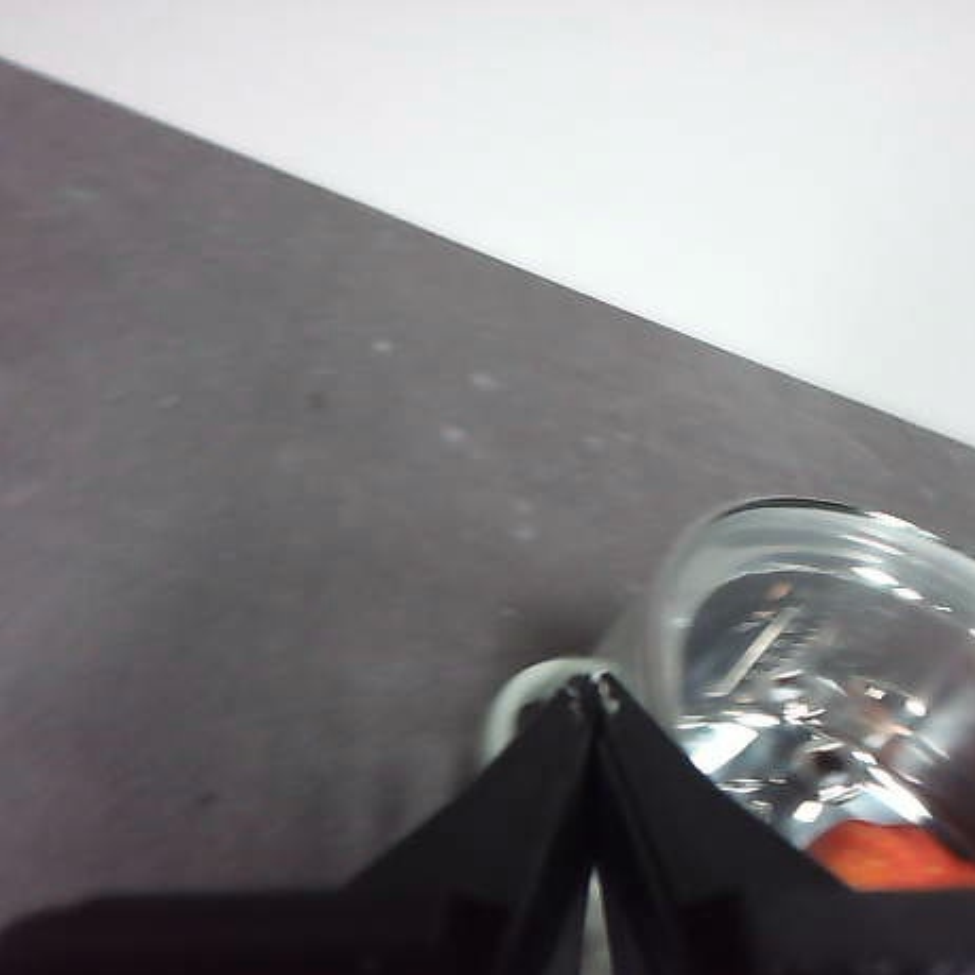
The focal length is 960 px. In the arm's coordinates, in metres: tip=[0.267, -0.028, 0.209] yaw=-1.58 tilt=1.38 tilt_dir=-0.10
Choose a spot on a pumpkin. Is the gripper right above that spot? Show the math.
Pumpkin: at (895, 857)
Going straight down, the gripper lands: below the picture
Gap right in the picture: about 0.136 m
Gap up in the picture: about 0.082 m
Picture right, in the arm's axes = (cos(yaw), sin(yaw)) = (cos(-1.58), sin(-1.58)) = (-0.009, -1.000)
Picture up, in the arm's axes = (-sin(yaw), cos(yaw)) = (1.000, -0.009)
Move = gap right * picture right + gap up * picture up = 0.136 * (-0.009, -1.000) + 0.082 * (1.000, -0.009) = (0.081, -0.137) m
Goal = tip + move = (0.267, -0.028) + (0.081, -0.137) = (0.348, -0.165) m
Distance to move = sqrt(0.081^2 + (-0.137)^2) = 0.159 m
Lined up (within 0.02 m)? 0.159 >= 0.02, so no
